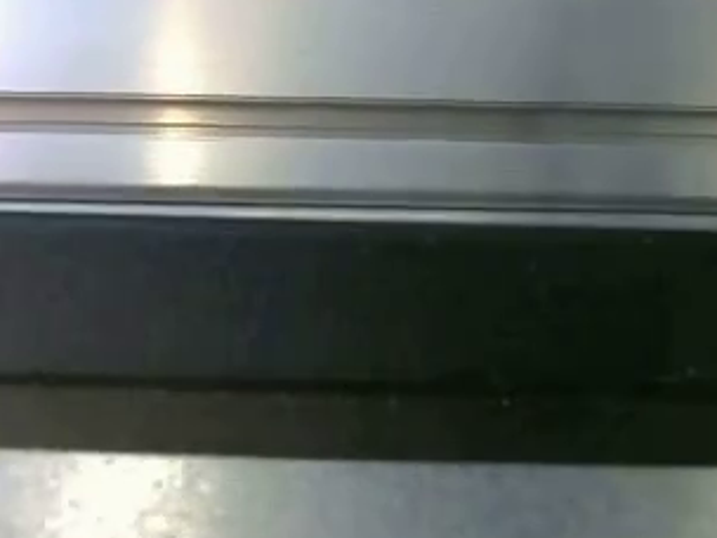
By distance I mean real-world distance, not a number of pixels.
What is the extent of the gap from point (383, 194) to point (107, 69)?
0.073 m

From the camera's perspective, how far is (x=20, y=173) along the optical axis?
9.08 inches

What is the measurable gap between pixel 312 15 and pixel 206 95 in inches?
1.26

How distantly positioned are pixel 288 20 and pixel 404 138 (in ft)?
0.131

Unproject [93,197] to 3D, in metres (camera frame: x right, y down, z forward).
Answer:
(-0.063, -0.018, 0.229)

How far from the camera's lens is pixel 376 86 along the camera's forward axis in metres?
0.224

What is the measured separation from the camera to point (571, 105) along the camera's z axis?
0.720 ft

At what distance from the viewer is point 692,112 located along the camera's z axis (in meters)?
0.219

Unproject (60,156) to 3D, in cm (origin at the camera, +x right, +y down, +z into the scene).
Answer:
(-7.1, -2.7, 23.0)

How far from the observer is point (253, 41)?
8.88 inches

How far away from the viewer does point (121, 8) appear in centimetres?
22.7

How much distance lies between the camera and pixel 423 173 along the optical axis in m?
0.225

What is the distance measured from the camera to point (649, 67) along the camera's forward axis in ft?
0.716

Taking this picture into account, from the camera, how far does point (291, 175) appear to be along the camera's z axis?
0.227 metres

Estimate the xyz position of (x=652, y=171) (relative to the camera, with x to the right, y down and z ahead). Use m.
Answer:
(0.071, -0.024, 0.221)
